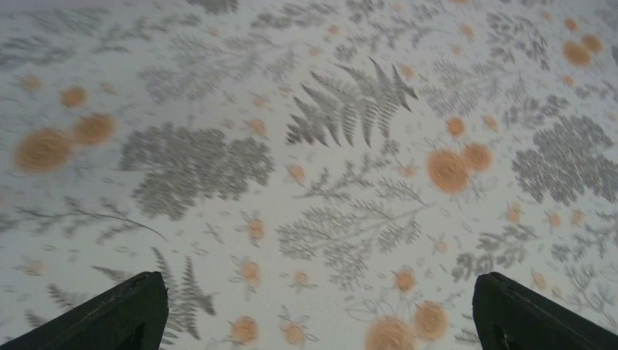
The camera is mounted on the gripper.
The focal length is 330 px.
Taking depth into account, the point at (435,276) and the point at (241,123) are 225 mm apart.
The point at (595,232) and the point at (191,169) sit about 405 mm from each other.
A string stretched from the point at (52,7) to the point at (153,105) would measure 149 mm.
